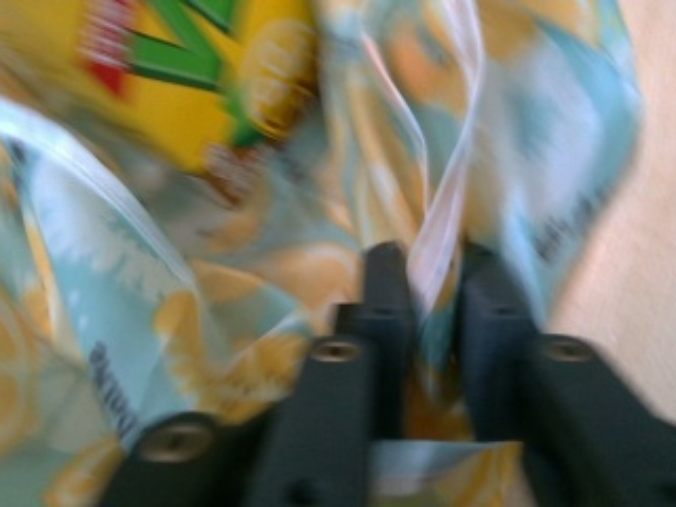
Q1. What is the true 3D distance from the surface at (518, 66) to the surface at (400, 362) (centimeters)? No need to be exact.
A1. ~7 cm.

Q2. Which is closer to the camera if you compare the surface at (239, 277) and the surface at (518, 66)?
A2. The surface at (518, 66).

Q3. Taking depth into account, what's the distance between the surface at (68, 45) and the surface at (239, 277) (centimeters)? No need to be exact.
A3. ~7 cm.

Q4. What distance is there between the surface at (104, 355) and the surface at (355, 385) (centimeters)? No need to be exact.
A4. ~6 cm.

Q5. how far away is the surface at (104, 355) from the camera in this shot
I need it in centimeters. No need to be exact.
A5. ~10 cm.

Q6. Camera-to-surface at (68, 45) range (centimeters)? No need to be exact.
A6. ~10 cm.

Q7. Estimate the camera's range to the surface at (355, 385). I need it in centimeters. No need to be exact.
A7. ~6 cm.

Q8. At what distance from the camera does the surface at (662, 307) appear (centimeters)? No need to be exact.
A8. ~11 cm.

